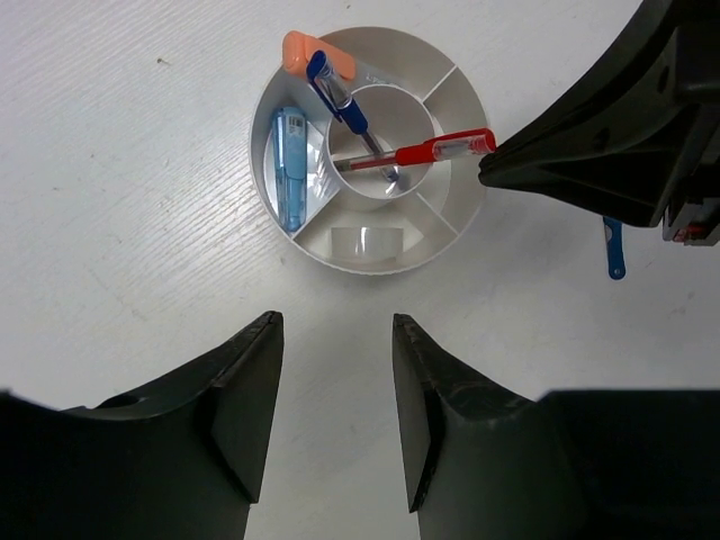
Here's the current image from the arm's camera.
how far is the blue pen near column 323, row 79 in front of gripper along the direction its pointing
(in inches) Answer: approx. 4.5 in
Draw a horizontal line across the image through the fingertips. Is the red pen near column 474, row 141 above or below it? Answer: above
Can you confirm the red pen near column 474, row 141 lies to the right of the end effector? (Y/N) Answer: Y
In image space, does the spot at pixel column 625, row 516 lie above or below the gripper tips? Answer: below
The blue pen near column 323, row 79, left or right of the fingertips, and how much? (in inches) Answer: left by 0.3 in
